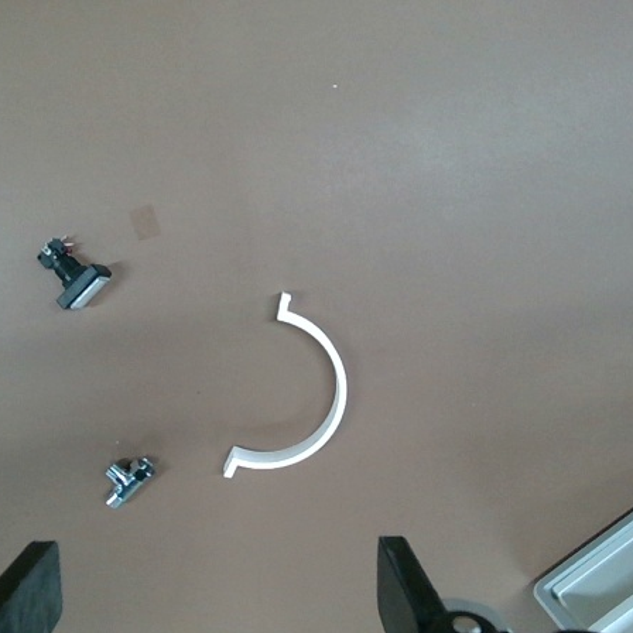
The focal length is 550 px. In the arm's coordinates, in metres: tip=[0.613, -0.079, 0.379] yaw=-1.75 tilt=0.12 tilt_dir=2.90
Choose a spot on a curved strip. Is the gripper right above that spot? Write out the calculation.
Curved strip: at (243, 458)
Going straight down, the gripper lands at: (248, 327)
Gap right in the image ≈ -0.007 m
Gap up in the image ≈ -0.131 m
Image right, in the arm's axes = (cos(yaw), sin(yaw)) = (cos(-1.75), sin(-1.75)) = (-0.178, -0.984)
Image up, in the arm's axes = (-sin(yaw), cos(yaw)) = (0.984, -0.178)
Move = gap right × image right + gap up × image up = -0.007 × (-0.178, -0.984) + (-0.131) × (0.984, -0.178) = (-0.128, 0.030) m
Target = tip + move = (0.613, -0.079) + (-0.128, 0.030) = (0.485, -0.049) m
Distance to move = √((-0.128)² + 0.030²) = 0.131 m
Lined up (within 0.02 m)? 0.131 ≥ 0.02, so no
